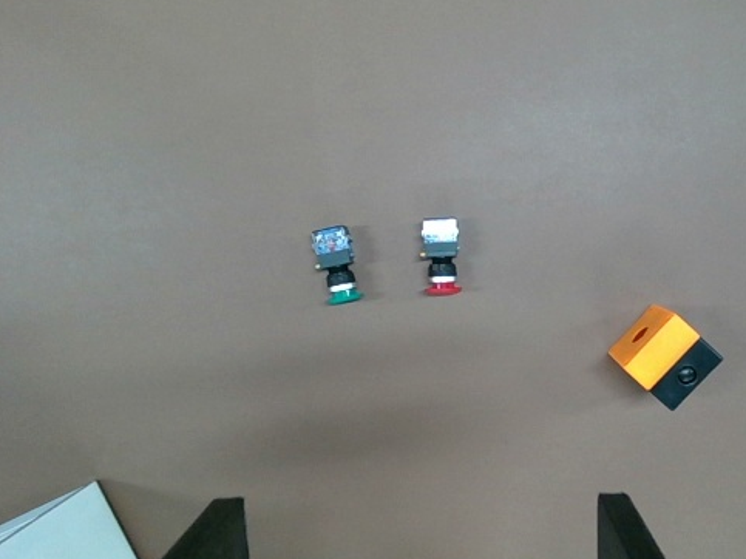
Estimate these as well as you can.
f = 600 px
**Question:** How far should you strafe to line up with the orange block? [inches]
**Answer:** 8 inches to the right

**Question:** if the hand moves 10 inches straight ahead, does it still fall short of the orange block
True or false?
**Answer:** true

